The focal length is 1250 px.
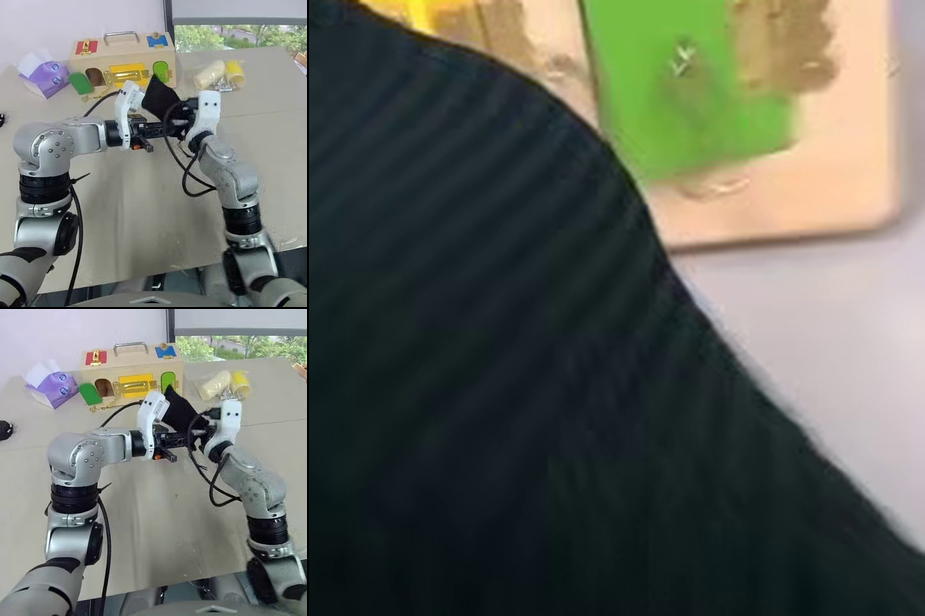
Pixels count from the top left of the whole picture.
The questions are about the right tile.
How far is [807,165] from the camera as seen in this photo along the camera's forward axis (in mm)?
303

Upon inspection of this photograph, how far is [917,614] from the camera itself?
0.220 feet

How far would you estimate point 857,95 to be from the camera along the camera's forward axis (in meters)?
0.29

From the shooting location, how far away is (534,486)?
6.0 cm

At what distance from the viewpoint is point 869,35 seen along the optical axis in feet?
0.95

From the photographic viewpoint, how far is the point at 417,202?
2.84 inches

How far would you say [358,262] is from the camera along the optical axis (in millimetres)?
67

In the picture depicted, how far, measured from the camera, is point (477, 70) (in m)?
0.09
